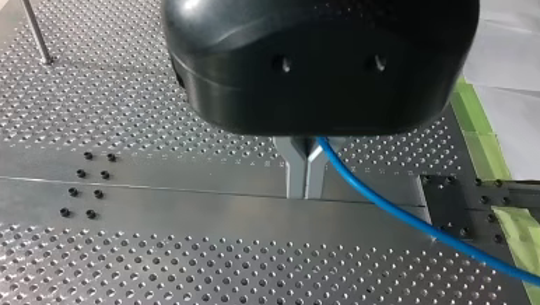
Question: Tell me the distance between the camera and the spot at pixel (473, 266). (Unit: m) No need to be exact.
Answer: 0.50

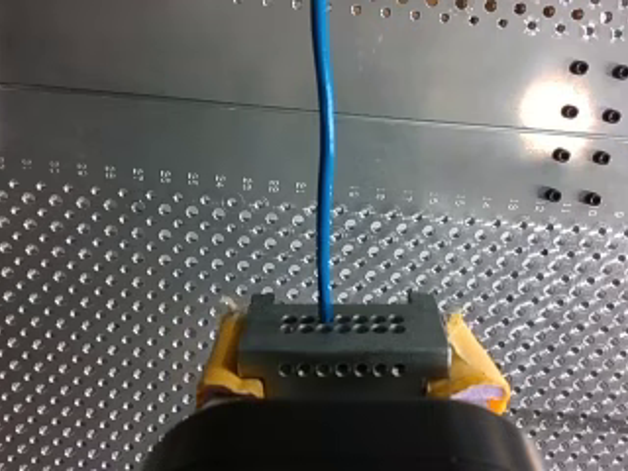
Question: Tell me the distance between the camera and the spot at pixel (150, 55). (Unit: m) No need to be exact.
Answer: 0.42

